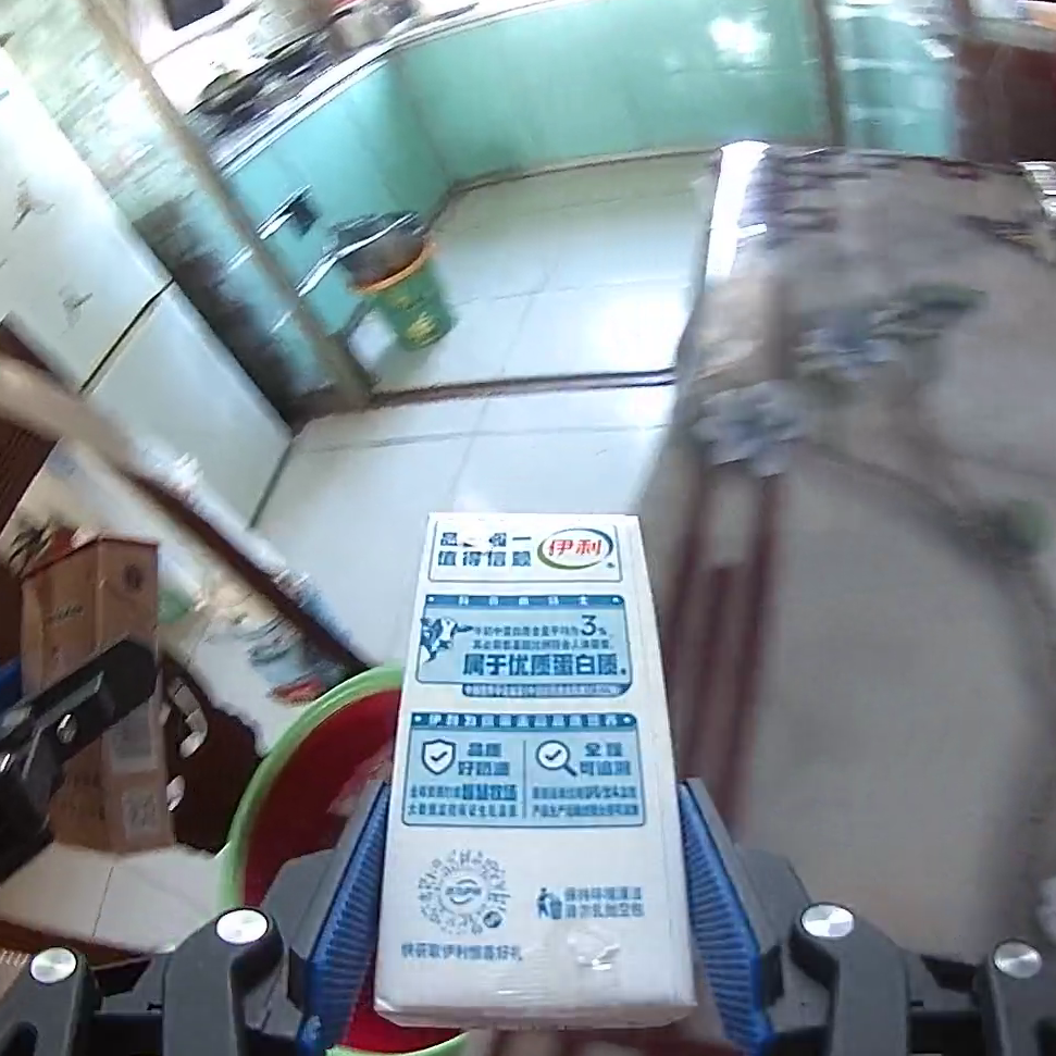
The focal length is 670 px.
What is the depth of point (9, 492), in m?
0.354
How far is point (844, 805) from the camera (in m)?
0.225
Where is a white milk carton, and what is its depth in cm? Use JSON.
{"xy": [531, 859], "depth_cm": 10.7}
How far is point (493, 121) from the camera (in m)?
2.073
